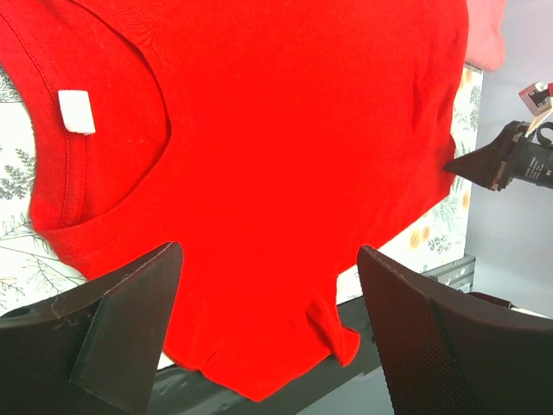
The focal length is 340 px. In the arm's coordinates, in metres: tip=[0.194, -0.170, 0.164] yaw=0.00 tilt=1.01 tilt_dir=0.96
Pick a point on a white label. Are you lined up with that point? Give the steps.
White label: pixel (75, 108)
Spot straight below the gripper: (143, 219)
Offset right in the image ~ -0.044 m
Offset up in the image ~ 0.073 m
Image right, in the arm's axes = (cos(yaw), sin(yaw)) = (cos(0.00), sin(0.00)) = (1.000, 0.000)
Image up, in the arm's axes = (-sin(yaw), cos(yaw)) = (0.000, 1.000)
Move = offset right * image right + offset up * image up = -0.044 * (1.000, 0.000) + 0.073 * (0.000, 1.000) = (-0.044, 0.073) m
Target = tip + move = (0.194, -0.170) + (-0.044, 0.073) = (0.150, -0.097) m
Distance to move = sqrt((-0.044)**2 + 0.073**2) = 0.085 m
Lined up (within 0.02 m)? 0.085 >= 0.02, so no
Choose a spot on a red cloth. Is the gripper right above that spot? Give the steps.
Red cloth: pixel (271, 137)
Spot straight below the gripper: (143, 219)
Offset right in the image ~ 0.125 m
Offset up in the image ~ 0.067 m
Image right, in the arm's axes = (cos(yaw), sin(yaw)) = (cos(0.00), sin(0.00)) = (1.000, 0.000)
Image up, in the arm's axes = (-sin(yaw), cos(yaw)) = (0.000, 1.000)
Move = offset right * image right + offset up * image up = 0.125 * (1.000, 0.000) + 0.067 * (0.000, 1.000) = (0.125, 0.067) m
Target = tip + move = (0.194, -0.170) + (0.125, 0.067) = (0.319, -0.103) m
Distance to move = sqrt(0.125**2 + 0.067**2) = 0.142 m
Lined up (within 0.02 m)? 0.142 >= 0.02, so no
